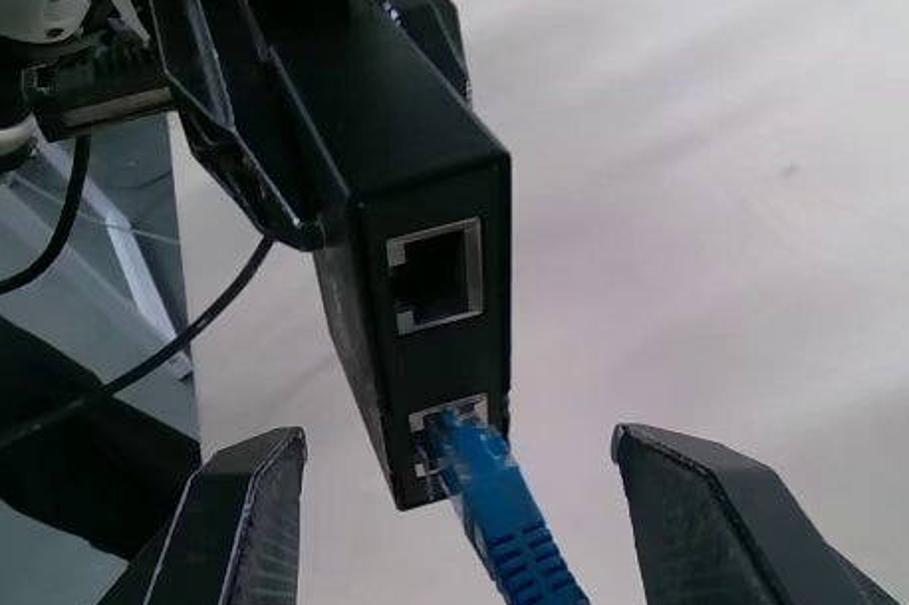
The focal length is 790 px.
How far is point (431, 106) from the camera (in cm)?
10.0
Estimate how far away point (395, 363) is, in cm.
10.5
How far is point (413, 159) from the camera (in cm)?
9.2
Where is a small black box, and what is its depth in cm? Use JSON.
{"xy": [411, 272], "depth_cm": 9.6}
